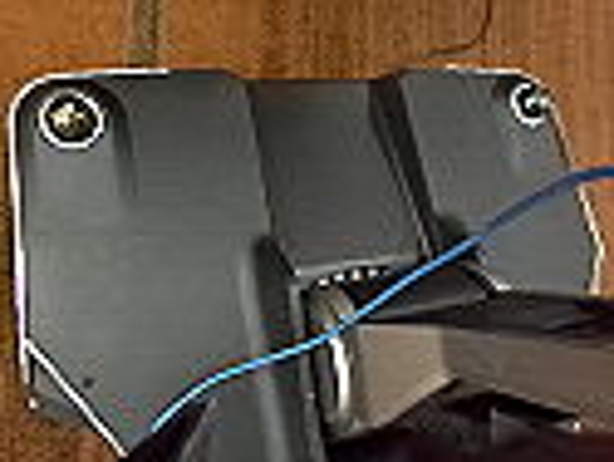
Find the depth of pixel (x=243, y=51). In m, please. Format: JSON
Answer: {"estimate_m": 0.764}
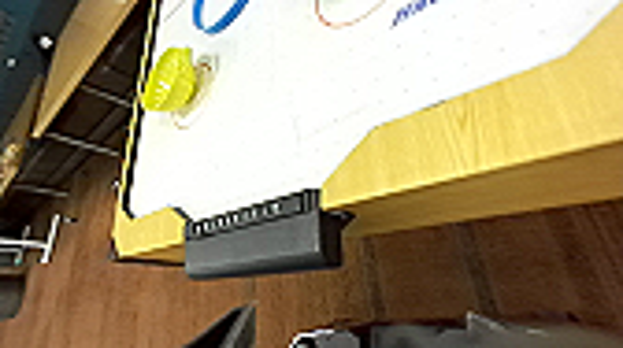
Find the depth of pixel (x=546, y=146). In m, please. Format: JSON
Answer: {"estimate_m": 0.198}
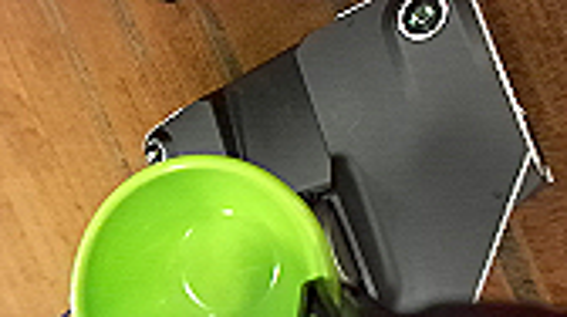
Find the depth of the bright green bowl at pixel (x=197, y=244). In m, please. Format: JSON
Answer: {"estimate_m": 0.165}
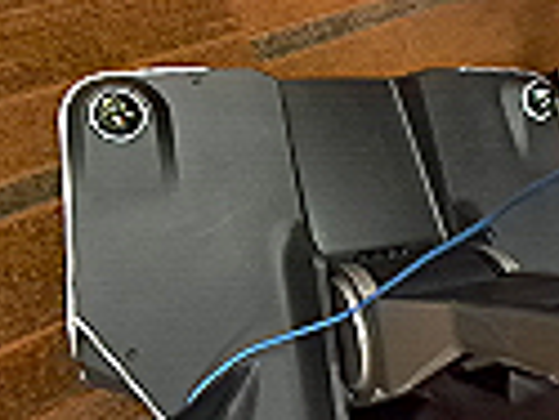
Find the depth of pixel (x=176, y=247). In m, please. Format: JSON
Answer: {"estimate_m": 0.412}
